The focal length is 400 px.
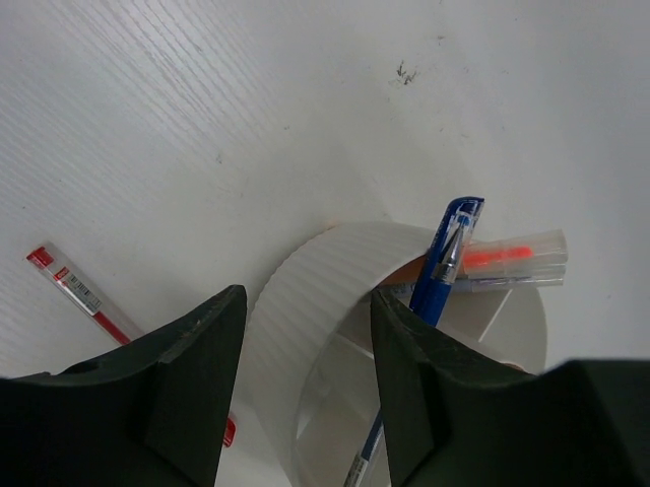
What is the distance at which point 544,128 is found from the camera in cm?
31.0

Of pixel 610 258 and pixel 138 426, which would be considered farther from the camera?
pixel 610 258

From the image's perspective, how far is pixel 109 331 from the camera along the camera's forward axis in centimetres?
19.2

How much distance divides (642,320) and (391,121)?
420 mm

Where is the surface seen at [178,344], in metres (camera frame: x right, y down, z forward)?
(-0.032, 0.021, 0.089)

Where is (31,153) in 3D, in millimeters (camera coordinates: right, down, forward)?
(-123, -41, 167)

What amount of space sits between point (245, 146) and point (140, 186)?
0.056 m

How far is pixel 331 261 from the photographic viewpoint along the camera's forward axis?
7.01 inches

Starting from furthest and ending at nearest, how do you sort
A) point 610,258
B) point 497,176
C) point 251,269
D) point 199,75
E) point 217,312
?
point 610,258 > point 497,176 > point 251,269 > point 199,75 > point 217,312

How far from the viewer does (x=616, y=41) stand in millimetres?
328

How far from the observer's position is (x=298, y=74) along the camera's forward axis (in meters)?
0.212

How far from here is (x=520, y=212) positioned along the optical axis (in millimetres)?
317

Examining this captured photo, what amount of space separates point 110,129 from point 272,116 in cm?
7.9

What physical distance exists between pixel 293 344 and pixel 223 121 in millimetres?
117

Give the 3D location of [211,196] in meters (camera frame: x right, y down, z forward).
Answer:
(-0.056, -0.028, 0.205)

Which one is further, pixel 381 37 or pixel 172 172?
pixel 381 37

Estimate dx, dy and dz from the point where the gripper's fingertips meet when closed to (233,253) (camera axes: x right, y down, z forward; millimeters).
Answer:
(-42, -15, 67)

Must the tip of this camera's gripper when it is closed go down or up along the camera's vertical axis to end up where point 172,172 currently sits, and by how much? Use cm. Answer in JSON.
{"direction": "up", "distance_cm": 5.5}

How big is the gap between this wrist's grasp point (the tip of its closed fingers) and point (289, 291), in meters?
0.035

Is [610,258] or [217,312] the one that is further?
[610,258]

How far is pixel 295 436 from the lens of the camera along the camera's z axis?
0.148 meters

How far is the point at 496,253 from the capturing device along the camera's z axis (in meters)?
0.155

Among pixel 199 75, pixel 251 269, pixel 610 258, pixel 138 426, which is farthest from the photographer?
pixel 610 258

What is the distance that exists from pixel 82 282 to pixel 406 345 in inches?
6.43

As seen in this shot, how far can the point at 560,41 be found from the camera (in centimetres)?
29.8

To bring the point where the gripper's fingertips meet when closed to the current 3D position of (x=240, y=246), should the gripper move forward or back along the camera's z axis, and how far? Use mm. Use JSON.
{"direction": "forward", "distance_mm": 68}

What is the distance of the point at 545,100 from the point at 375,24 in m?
0.164
